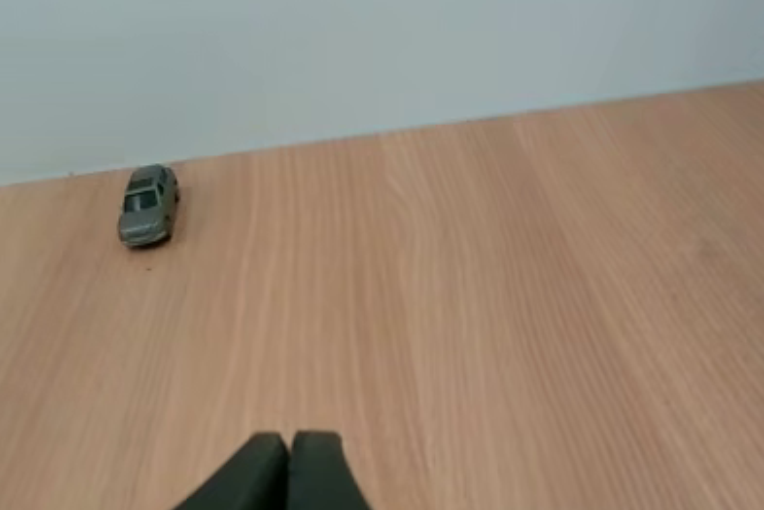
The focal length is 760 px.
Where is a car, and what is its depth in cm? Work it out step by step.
Pixel: (150, 199)
Endpoints: (125, 201), (176, 212)
Size in pixels = √((176 - 125)² + (212 - 201)²) = 52 px
Physical size ≈ 2.8 cm
Distance from the camera = focal length · physical size / size in pixels = 760 · 2.8 / 52 = 40.9 cm
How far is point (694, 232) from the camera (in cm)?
35.9
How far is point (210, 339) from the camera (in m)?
0.339
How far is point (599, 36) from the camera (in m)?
0.462
